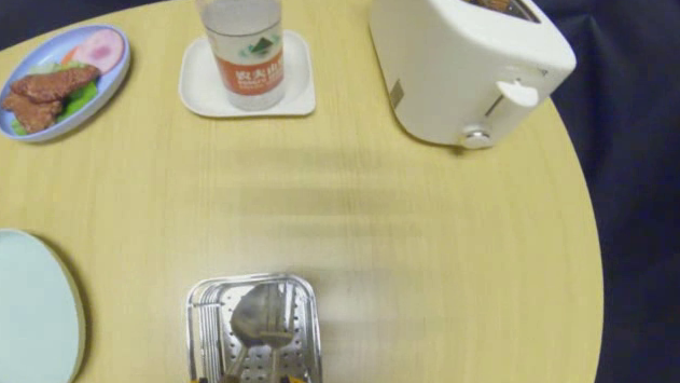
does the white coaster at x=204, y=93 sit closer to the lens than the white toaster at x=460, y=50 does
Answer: No
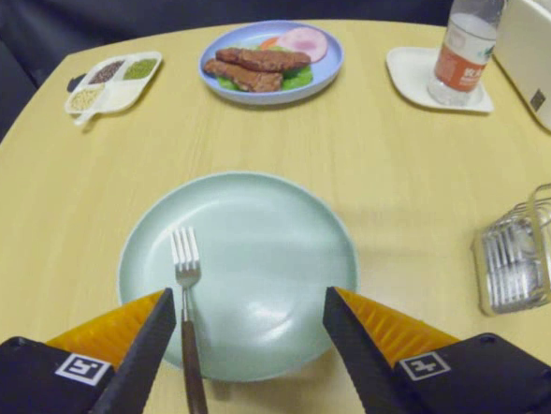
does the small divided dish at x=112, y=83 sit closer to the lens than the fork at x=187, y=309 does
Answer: No
